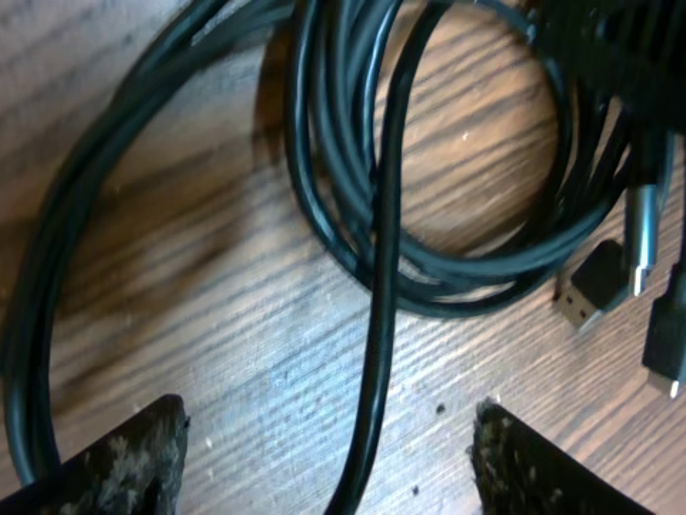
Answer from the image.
depth to point column 156, row 241: 4.4 inches
depth to point column 540, row 59: 5.2 inches
depth to point column 65, row 336: 4.4 inches
depth to point column 640, row 252: 4.8 inches
depth to point column 129, row 279: 4.4 inches
depth to point column 206, row 59: 4.1 inches
Distance (point column 206, row 59, point column 156, row 241): 1.7 inches
